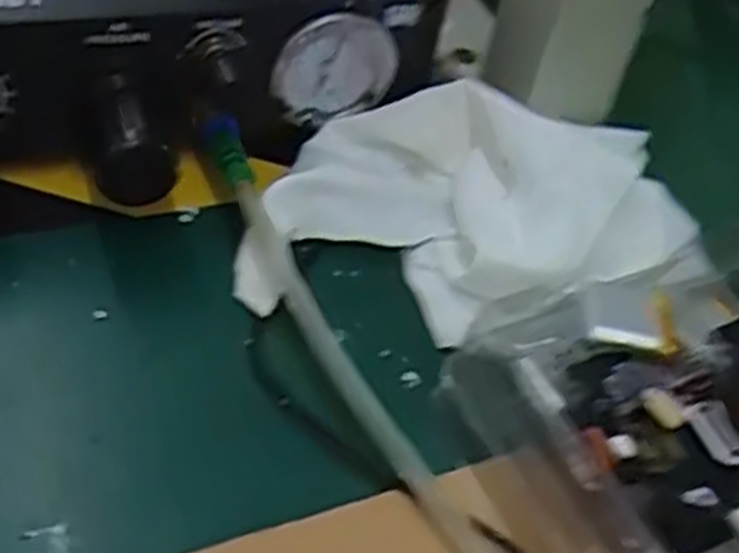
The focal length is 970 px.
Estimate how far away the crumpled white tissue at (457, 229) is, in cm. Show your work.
Edge pixels: (264, 194), (697, 229)
Physical span ≈ 14.6 cm
Span in the image = √((697 - 264)² + (229 - 194)²) = 434 px
Distance from the camera = focal length × physical span / span in the image = 970 × 14.6 / 434 = 32.6 cm
